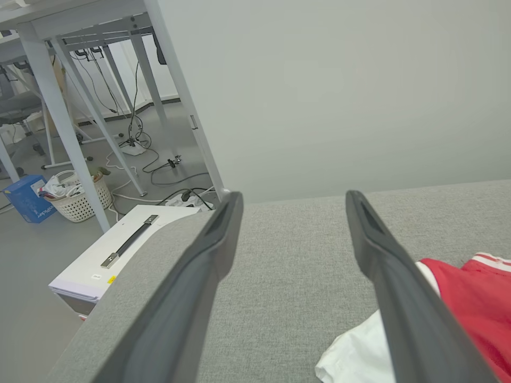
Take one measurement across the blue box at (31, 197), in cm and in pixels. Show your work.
True span ~ 21.8 cm
Edges: (20, 179), (45, 218)
Span in pixels = sqrt((45 - 20)**2 + (218 - 179)**2) = 46 px
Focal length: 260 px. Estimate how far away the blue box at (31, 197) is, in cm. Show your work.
Distance = focal length * true span / span in pixels = 260 * 21.8 / 46 = 123.2 cm
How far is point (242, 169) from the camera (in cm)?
67.1
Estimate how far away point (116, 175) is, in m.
1.556
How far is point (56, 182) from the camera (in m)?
1.211
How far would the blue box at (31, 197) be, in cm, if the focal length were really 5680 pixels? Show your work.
Distance = focal length * true span / span in pixels = 5680 * 21.8 / 46 = 2691.8 cm
